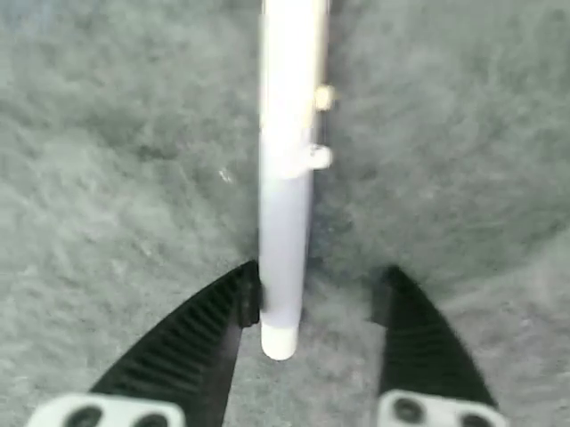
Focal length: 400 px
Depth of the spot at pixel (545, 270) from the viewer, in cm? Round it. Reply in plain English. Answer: Along the camera's viewing axis, the spot at pixel (545, 270) is 11 cm out.
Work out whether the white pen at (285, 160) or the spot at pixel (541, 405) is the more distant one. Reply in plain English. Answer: Of the white pen at (285, 160) and the spot at pixel (541, 405), the more remote from the camera is the spot at pixel (541, 405).
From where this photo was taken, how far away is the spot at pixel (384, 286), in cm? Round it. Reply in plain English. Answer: From where the picture was taken, the spot at pixel (384, 286) is about 12 cm away.
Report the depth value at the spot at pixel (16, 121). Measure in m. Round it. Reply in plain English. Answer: Measured from the camera, the spot at pixel (16, 121) is 0.10 m away.
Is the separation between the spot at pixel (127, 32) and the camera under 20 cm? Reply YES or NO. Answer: YES
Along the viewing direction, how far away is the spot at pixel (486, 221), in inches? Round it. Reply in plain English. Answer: In camera coordinates, the spot at pixel (486, 221) has a depth of 4 in.
